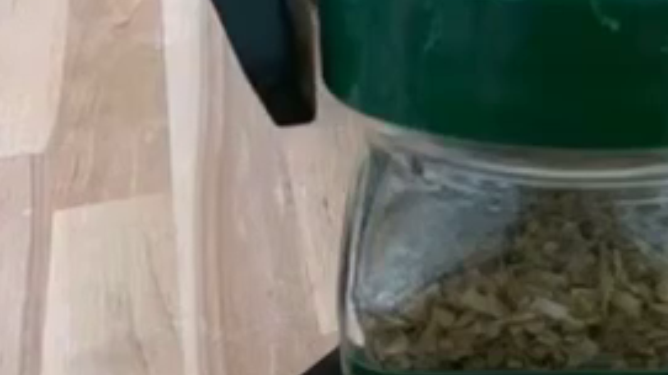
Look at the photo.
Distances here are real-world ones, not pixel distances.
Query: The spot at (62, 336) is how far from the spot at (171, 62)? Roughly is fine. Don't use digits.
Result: Six inches.
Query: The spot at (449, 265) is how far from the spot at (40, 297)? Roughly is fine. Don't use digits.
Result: Ten inches.
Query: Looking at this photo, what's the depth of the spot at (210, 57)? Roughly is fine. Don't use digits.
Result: Fifteen inches.
